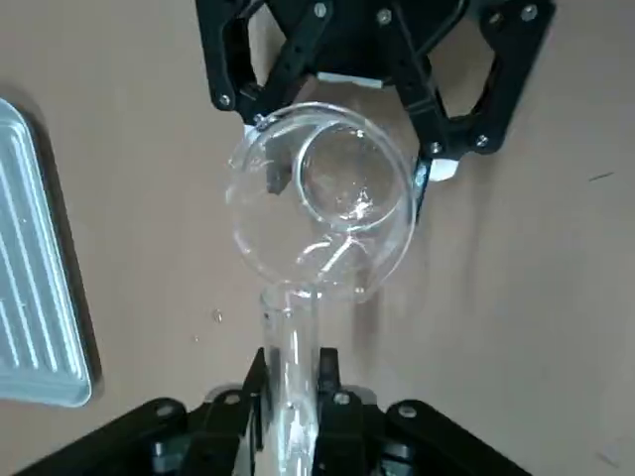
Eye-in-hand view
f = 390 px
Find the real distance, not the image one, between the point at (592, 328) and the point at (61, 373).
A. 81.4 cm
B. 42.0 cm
B. 42.0 cm

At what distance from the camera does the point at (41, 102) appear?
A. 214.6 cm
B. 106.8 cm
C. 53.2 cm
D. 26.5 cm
D. 26.5 cm

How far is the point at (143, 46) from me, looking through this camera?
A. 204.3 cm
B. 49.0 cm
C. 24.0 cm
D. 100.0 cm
C. 24.0 cm

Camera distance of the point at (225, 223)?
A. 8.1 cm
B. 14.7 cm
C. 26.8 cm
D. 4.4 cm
C. 26.8 cm

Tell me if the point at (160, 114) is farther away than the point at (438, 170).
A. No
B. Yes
B. Yes

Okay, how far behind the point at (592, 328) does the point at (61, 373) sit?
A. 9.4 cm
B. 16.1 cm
A. 9.4 cm

